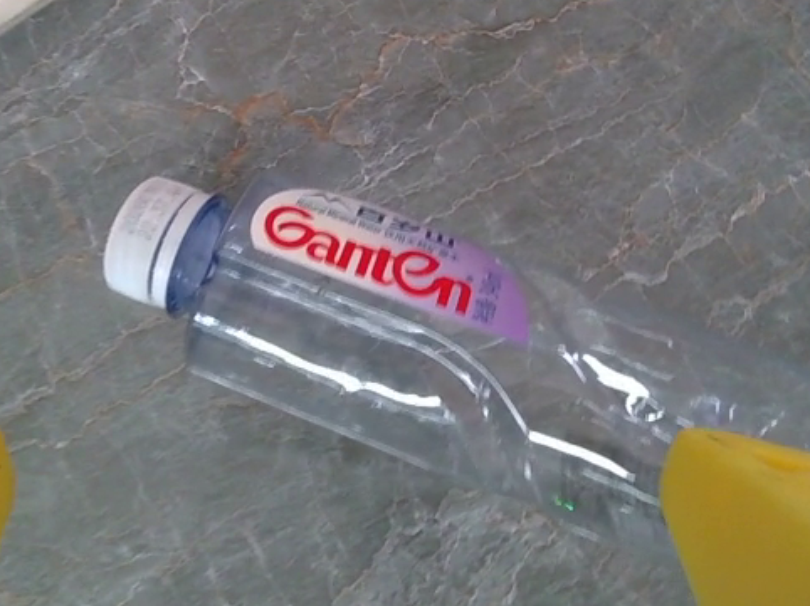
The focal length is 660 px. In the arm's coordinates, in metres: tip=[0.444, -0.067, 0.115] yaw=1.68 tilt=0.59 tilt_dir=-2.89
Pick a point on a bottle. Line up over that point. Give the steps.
Bottle: pixel (336, 309)
Spot straight below the gripper: (359, 400)
Offset right in the image ≈ -0.004 m
Offset up in the image ≈ 0.021 m
Image right, in the arm's axes = (cos(yaw), sin(yaw)) = (cos(1.68), sin(1.68)) = (-0.109, 0.994)
Image up, in the arm's axes = (-sin(yaw), cos(yaw)) = (-0.994, -0.109)
Move = offset right * image right + offset up * image up = -0.004 * (-0.109, 0.994) + 0.021 * (-0.994, -0.109) = (-0.020, -0.006) m
Goal = tip + move = (0.444, -0.067) + (-0.020, -0.006) = (0.424, -0.073) m
Distance to move = sqrt((-0.020)^2 + (-0.006)^2) = 0.021 m
Lined up already (within 0.02 m)? 0.021 >= 0.02, so no
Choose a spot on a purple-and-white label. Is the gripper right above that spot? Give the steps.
Purple-and-white label: pixel (348, 240)
Spot straight below the gripper: (359, 400)
Offset right in the image ≈ -0.001 m
Offset up in the image ≈ 0.035 m
Image right, in the arm's axes = (cos(yaw), sin(yaw)) = (cos(1.68), sin(1.68)) = (-0.109, 0.994)
Image up, in the arm's axes = (-sin(yaw), cos(yaw)) = (-0.994, -0.109)
Move = offset right * image right + offset up * image up = -0.001 * (-0.109, 0.994) + 0.035 * (-0.994, -0.109) = (-0.035, -0.005) m
Goal = tip + move = (0.444, -0.067) + (-0.035, -0.005) = (0.409, -0.072) m
Distance to move = sqrt((-0.035)^2 + (-0.005)^2) = 0.035 m
Lined up (within 0.02 m)? 0.035 >= 0.02, so no
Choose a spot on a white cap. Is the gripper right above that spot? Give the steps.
White cap: pixel (150, 225)
Spot straight below the gripper: (359, 400)
Offset right in the image ≈ -0.050 m
Offset up in the image ≈ 0.040 m
Image right, in the arm's axes = (cos(yaw), sin(yaw)) = (cos(1.68), sin(1.68)) = (-0.109, 0.994)
Image up, in the arm's axes = (-sin(yaw), cos(yaw)) = (-0.994, -0.109)
Move = offset right * image right + offset up * image up = -0.050 * (-0.109, 0.994) + 0.040 * (-0.994, -0.109) = (-0.034, -0.054) m
Goal = tip + move = (0.444, -0.067) + (-0.034, -0.054) = (0.410, -0.121) m
Distance to move = sqrt((-0.034)^2 + (-0.054)^2) = 0.064 m
Lined up (within 0.02 m)? 0.064 >= 0.02, so no
